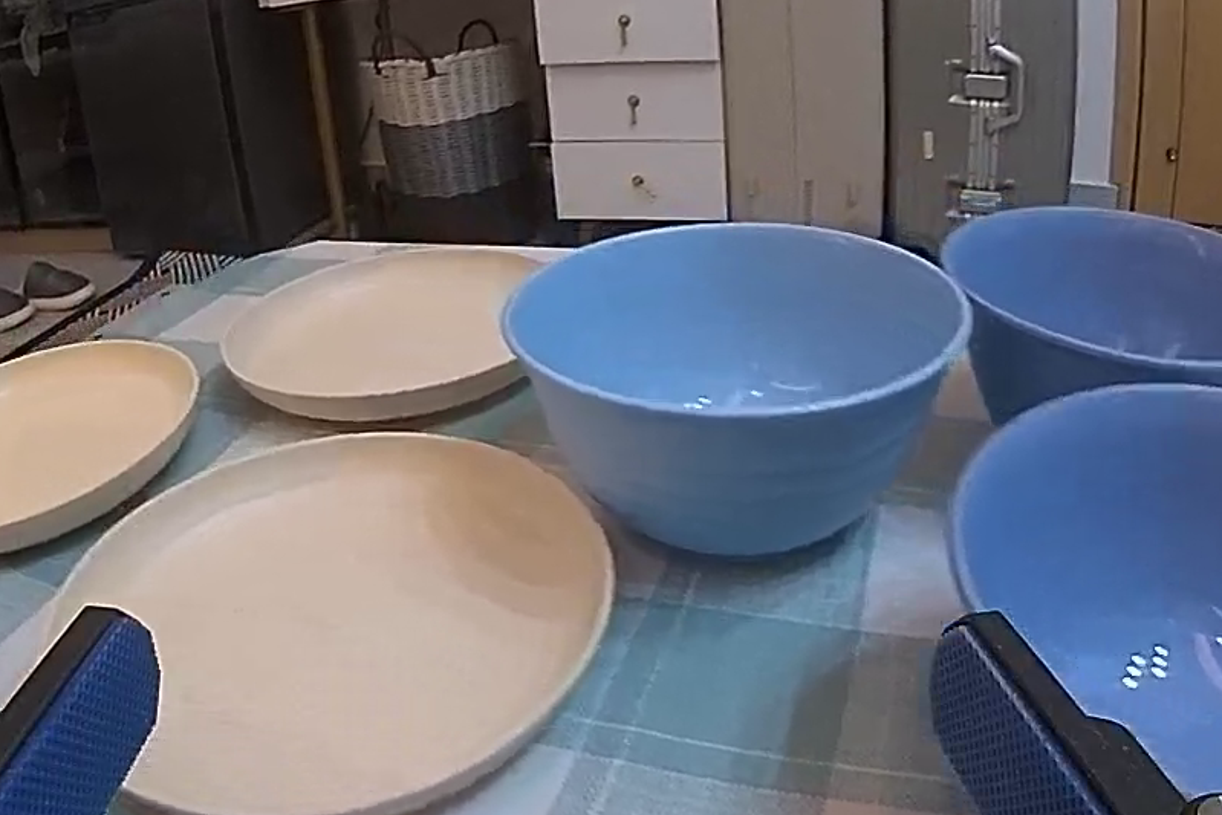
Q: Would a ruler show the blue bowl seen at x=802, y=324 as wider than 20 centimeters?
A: No.
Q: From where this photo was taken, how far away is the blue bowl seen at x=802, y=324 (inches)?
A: 16.8 inches.
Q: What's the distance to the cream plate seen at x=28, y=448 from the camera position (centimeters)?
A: 46.5 centimeters.
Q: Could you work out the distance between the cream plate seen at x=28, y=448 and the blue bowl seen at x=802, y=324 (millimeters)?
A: 413 millimeters.
